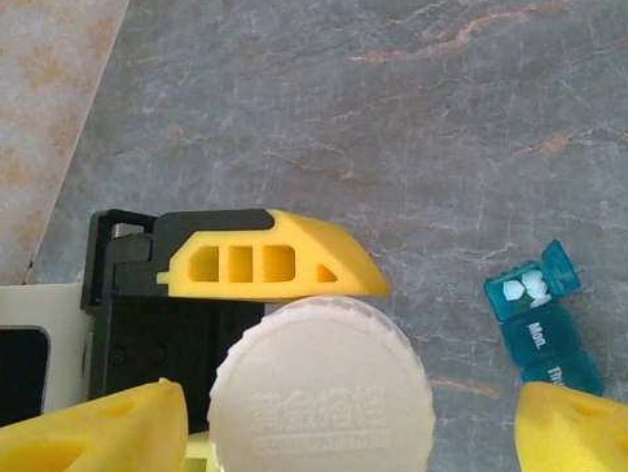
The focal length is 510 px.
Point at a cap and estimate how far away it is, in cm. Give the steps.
Pixel: (323, 405)
Endpoints: (210, 413), (433, 413)
Apparent span = 433 - 210 = 223 px
Actual span ≈ 4.1 cm
Distance = focal length * actual span / apparent span = 510 * 4.1 / 223 = 9.4 cm
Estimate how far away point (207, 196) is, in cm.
49.4
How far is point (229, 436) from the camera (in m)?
0.092
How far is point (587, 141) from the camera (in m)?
0.326
